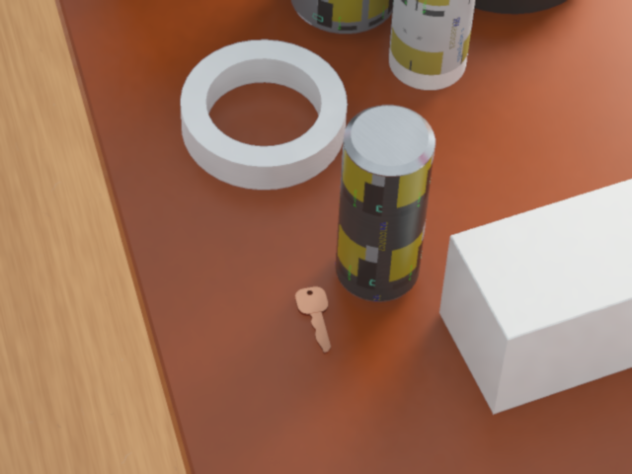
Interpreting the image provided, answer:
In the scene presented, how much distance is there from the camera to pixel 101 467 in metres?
2.23

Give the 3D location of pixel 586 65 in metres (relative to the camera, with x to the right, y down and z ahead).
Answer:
(0.185, -0.117, 1.373)

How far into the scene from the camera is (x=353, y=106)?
4.411ft

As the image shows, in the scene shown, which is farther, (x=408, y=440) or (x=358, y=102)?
(x=358, y=102)

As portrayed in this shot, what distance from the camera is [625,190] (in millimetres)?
1205

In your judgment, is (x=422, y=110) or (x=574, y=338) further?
(x=422, y=110)

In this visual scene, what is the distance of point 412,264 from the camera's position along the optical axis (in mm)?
1226

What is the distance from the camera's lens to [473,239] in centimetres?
117.9

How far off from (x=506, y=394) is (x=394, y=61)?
27.5cm

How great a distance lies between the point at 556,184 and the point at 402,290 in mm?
141

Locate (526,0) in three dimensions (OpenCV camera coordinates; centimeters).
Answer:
(14.6, -16.3, 138.4)

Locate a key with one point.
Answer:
(315, 310)

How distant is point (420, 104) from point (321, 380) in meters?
0.23

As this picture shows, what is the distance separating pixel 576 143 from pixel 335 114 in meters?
0.16

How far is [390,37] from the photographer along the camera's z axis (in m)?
1.38

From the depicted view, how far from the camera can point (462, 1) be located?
4.243ft

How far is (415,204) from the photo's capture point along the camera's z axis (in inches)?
46.25

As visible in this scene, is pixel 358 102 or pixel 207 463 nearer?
pixel 207 463
